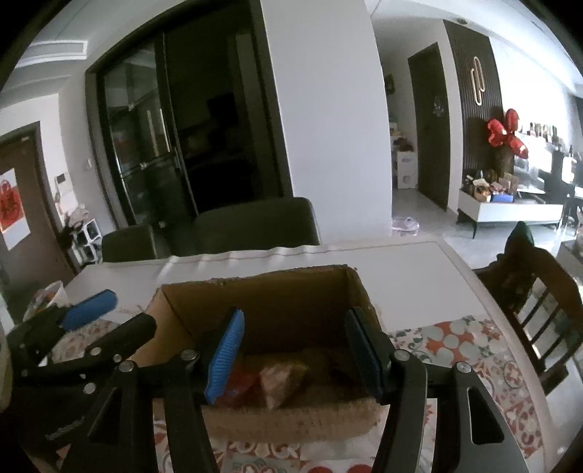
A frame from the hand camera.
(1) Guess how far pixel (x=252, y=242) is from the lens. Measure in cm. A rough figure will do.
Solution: Somewhere near 63 cm.
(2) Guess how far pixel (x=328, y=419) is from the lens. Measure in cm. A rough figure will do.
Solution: Somewhere near 12 cm.
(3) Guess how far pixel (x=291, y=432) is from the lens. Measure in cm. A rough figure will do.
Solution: Somewhere near 14 cm.
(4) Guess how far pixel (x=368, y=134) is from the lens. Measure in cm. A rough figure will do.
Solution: Somewhere near 109 cm.
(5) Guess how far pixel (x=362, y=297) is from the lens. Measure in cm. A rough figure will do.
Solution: Somewhere near 19 cm.
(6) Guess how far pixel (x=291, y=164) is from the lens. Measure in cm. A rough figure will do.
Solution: Somewhere near 120 cm.
